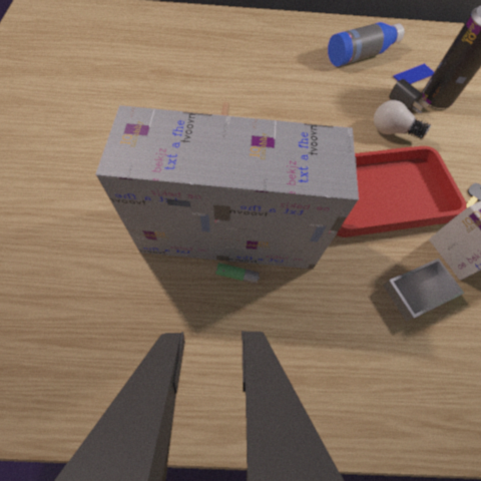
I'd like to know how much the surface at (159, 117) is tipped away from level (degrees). about 0°
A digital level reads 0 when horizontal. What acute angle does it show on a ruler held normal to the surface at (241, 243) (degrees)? about 0°
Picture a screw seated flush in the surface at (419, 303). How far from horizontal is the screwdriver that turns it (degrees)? about 90°
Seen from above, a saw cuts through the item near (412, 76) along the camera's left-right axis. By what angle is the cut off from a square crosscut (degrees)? about 56°
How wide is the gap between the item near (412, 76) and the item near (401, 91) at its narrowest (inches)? about 1 inch
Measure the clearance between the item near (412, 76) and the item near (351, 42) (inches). about 2 inches
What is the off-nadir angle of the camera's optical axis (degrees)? about 26°
